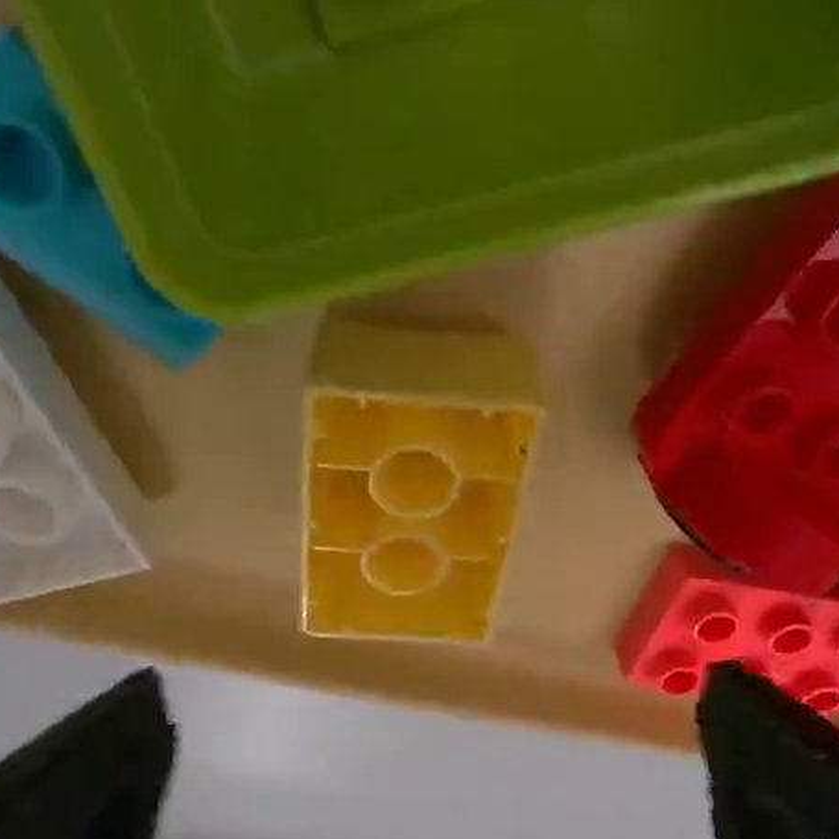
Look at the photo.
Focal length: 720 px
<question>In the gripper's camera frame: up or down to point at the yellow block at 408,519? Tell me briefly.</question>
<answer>Looks like up.</answer>
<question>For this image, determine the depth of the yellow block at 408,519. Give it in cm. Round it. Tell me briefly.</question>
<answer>11 centimetres, roughly.</answer>
